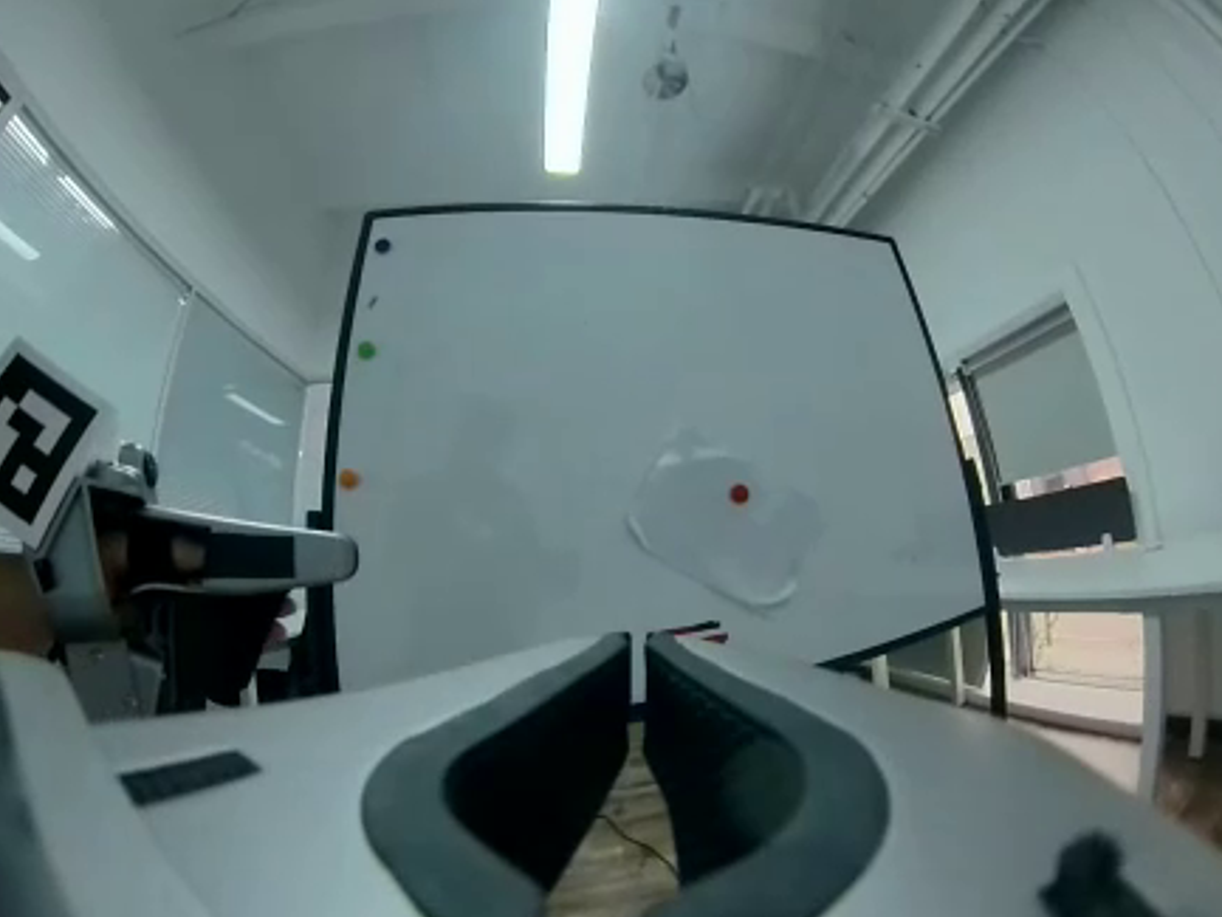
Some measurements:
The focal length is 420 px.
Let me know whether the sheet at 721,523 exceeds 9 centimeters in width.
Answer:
yes
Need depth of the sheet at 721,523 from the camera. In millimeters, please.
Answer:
650 millimeters
